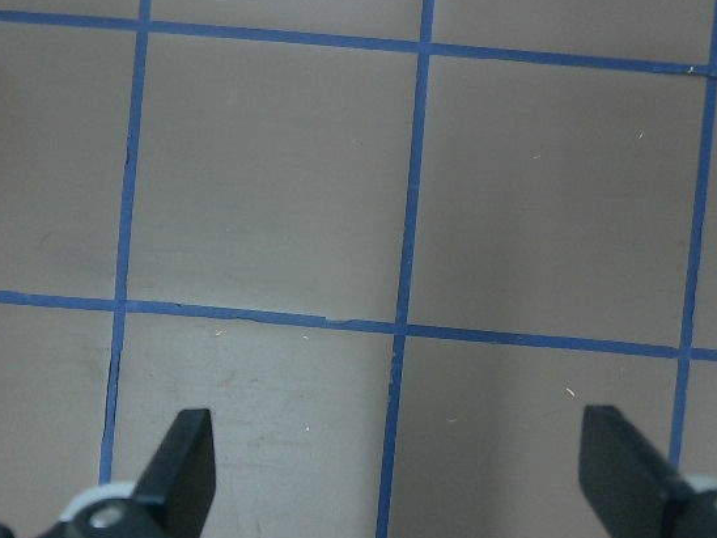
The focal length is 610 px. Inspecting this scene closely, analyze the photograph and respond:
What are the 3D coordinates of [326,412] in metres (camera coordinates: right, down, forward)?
(-0.027, 0.122, 0.518)

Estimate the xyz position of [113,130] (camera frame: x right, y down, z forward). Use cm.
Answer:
(-20.7, -11.7, 51.6)

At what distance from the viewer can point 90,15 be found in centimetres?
51.5

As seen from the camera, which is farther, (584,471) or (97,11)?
(97,11)

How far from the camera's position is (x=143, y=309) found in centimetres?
51.7

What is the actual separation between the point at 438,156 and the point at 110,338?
0.318 m

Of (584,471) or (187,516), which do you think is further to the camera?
(584,471)

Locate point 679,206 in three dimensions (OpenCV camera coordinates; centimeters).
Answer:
(27.0, -5.3, 51.6)

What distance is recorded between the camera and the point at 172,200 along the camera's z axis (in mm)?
516

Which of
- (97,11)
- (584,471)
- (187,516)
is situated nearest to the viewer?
(187,516)

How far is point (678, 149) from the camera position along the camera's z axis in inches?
20.31

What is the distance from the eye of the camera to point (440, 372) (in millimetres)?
517

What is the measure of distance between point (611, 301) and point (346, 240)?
9.04 inches

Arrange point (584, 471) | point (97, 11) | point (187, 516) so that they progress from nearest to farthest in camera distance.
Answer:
point (187, 516) < point (584, 471) < point (97, 11)

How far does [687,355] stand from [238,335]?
379mm

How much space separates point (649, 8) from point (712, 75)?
0.077 meters

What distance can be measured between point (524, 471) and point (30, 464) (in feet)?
1.380

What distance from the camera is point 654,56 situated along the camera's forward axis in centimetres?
51.5

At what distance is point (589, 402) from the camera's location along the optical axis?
518 millimetres

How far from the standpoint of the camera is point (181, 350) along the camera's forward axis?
51.7 cm

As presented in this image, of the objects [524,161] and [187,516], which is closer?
[187,516]

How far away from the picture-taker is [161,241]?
1.695 ft

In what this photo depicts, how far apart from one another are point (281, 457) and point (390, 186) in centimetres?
24.7
